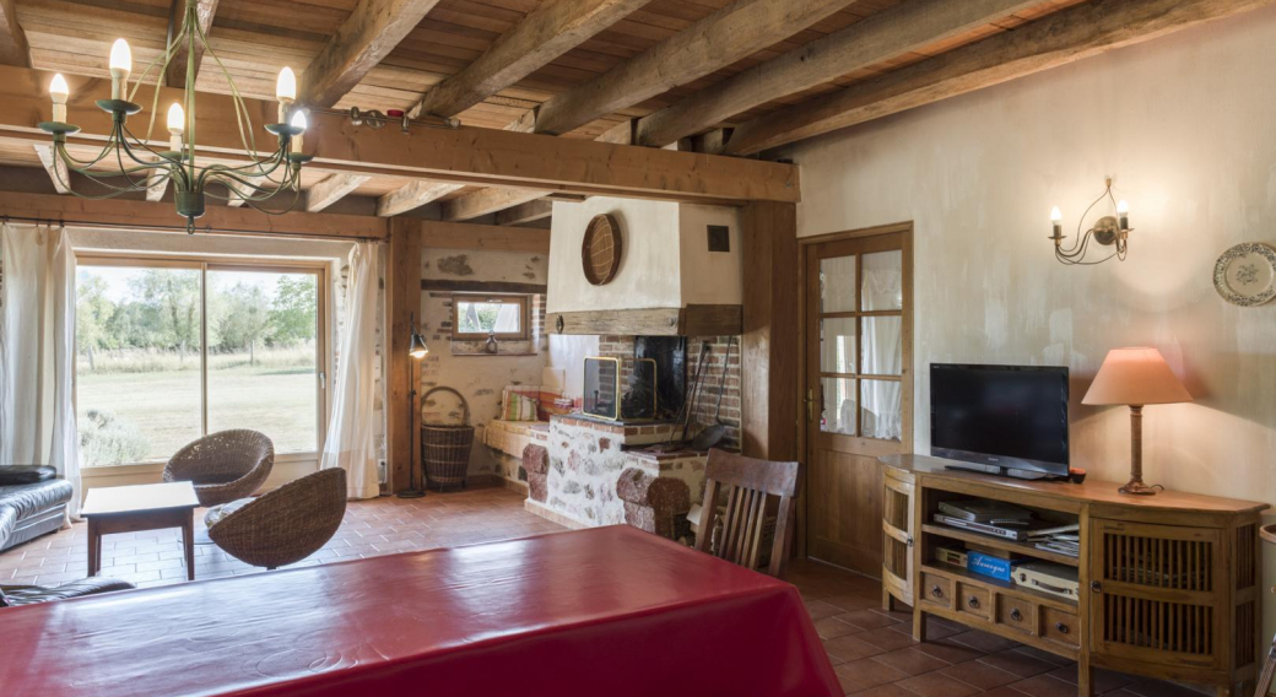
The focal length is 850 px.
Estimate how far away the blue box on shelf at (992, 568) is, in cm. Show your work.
Edges: (966, 559), (1012, 572)
Actual size ≈ 19.9 cm
Size in pixels = √((1012 - 966)² + (572 - 559)²) = 48 px
Depth = focal length · actual size / size in pixels = 850 · 19.9 / 48 = 352.4 cm
